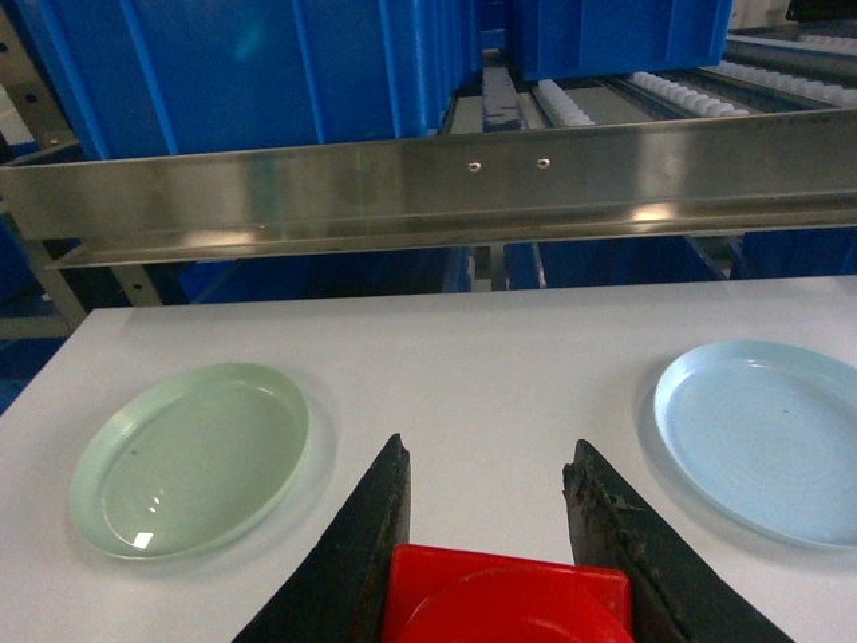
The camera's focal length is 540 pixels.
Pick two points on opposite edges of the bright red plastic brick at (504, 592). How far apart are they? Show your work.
True size ≈ 3.3 cm
Opposite edges: (387, 592), (630, 592)
Size in pixels = 630 - 387 = 243 px
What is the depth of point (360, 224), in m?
0.48
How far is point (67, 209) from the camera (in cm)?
49.0
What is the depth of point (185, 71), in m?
0.43
